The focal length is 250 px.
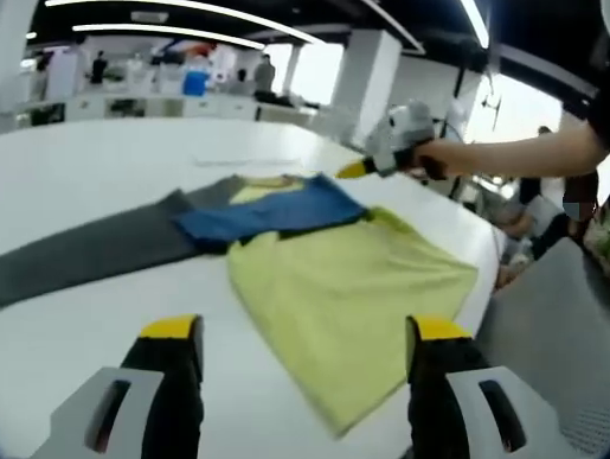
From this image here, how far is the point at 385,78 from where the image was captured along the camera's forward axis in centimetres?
394.8

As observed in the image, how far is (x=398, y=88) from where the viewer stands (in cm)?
434.4

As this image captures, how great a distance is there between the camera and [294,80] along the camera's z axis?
5.29 metres

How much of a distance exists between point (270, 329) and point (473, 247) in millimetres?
499

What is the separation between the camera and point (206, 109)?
2.13 meters

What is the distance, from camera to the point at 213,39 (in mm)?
4579

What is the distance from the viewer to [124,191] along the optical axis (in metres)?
0.34

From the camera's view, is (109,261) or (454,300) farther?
(454,300)

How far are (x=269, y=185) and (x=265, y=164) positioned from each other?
0.503 ft

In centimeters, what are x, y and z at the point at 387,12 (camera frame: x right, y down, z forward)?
(133.5, -337.6, 270.1)

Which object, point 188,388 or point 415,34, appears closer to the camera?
point 188,388

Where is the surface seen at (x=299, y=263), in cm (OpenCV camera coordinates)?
(-0.7, 4.1, 30.1)

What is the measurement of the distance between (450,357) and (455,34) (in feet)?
15.10

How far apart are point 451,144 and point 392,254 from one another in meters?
0.21

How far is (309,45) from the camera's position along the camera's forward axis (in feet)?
15.80

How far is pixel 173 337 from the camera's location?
3.36 inches

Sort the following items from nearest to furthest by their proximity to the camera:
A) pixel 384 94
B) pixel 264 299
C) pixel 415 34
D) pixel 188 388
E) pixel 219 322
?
pixel 188 388 → pixel 219 322 → pixel 264 299 → pixel 415 34 → pixel 384 94

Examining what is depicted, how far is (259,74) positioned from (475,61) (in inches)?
162.58

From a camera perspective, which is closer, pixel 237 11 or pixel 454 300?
pixel 454 300

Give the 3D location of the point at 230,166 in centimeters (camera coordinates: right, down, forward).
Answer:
(-17.0, -14.1, 54.3)

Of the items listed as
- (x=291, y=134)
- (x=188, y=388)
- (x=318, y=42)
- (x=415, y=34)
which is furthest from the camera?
(x=318, y=42)

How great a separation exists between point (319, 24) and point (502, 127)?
4.06 meters

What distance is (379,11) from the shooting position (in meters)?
2.51
